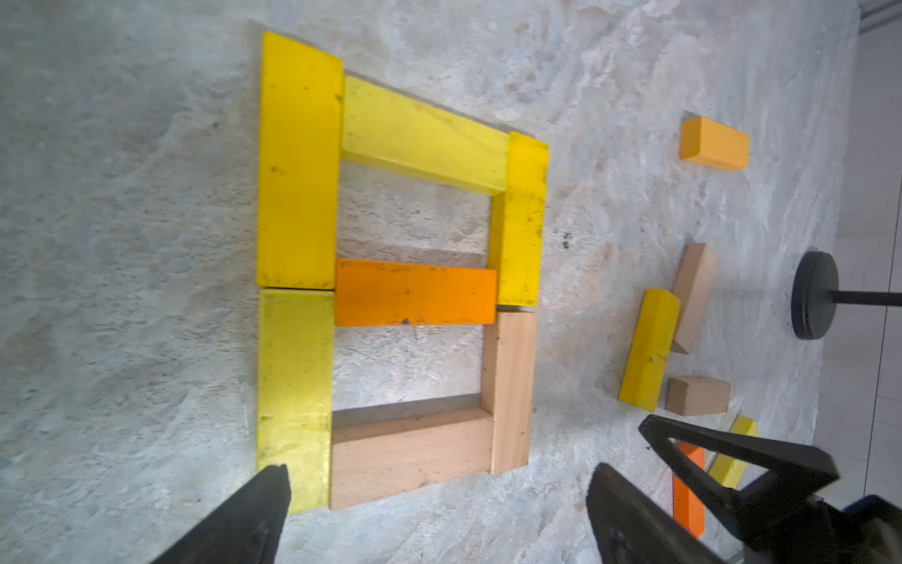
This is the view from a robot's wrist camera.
[request] How would the gripper need to translate, in its own coordinates, for its tips to touch the orange block @ (x=383, y=292) in centimeters?
[reply] Left by 2.5 cm; up by 2.5 cm; forward by 6.6 cm
[request] The gripper needs to line up with the yellow block @ (x=296, y=312); what side-to-side move does that take in centimeters?
[reply] Left by 5.7 cm
[request] How far must the jaws travel forward to reach the level of the yellow block @ (x=296, y=312) in centimeters?
[reply] 4.8 cm
[request] What is the up/down distance the TCP must travel in the tool frame to align with the yellow block @ (x=296, y=312) in centimeters?
[reply] Up by 2.5 cm
